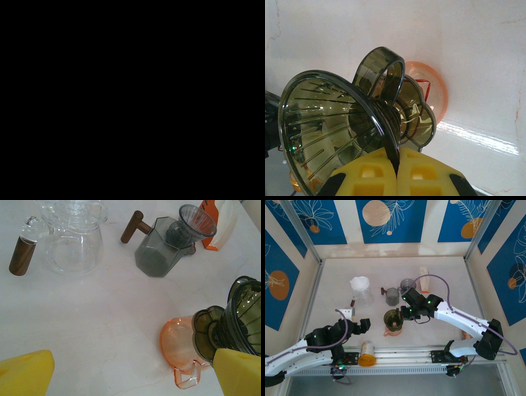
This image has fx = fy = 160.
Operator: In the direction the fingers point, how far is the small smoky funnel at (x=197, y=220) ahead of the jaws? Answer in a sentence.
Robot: The approach depth from the fingertips to the small smoky funnel at (x=197, y=220) is about 39 cm.
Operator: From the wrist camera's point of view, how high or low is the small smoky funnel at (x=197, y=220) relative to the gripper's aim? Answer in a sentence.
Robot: According to the wrist camera, the small smoky funnel at (x=197, y=220) sits relative to the claw's center line at 7 cm up.
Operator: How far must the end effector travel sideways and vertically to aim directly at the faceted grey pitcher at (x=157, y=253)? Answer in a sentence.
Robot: Lining the jaws up with the faceted grey pitcher at (x=157, y=253) requires a translation of 5 cm right and 2 cm up.
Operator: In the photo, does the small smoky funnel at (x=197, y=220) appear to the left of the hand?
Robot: Nope
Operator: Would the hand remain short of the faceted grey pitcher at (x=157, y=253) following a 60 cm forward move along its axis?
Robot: Nope
